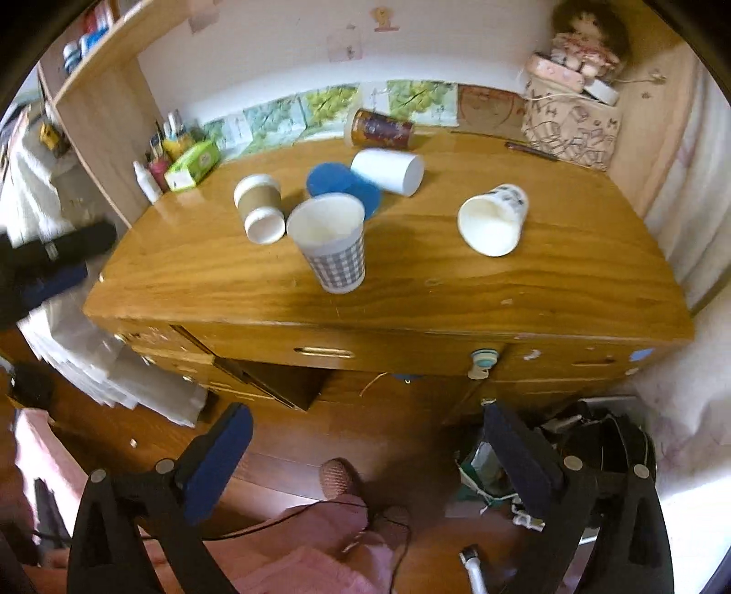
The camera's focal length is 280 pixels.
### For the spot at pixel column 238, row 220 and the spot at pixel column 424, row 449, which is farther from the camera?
The spot at pixel column 424, row 449

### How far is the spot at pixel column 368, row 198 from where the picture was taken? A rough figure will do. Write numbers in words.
Thirty-three centimetres

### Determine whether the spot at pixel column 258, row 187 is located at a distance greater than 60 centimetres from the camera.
No

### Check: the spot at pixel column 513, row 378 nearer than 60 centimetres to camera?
Yes

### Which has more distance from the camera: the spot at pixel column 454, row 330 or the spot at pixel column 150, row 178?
The spot at pixel column 150, row 178

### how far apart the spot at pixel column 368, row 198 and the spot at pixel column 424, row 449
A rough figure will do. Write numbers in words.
Eighty-one centimetres

